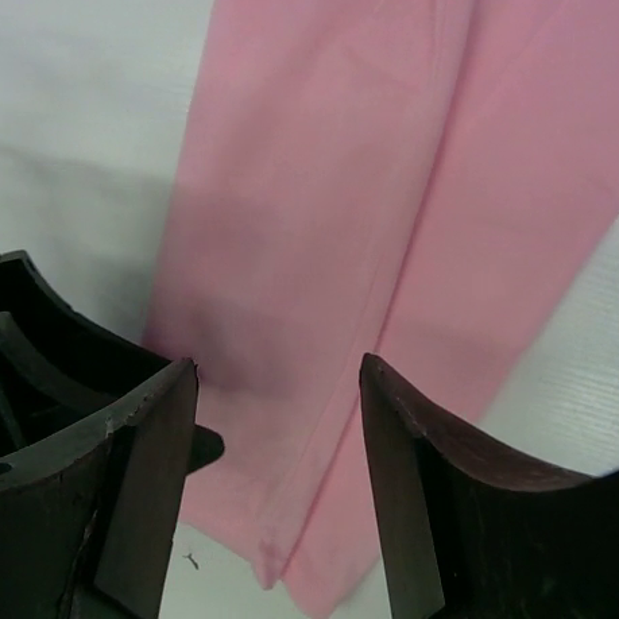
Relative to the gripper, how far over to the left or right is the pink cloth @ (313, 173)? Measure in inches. right: 0.6
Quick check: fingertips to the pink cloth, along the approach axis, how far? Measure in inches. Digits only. 5.3
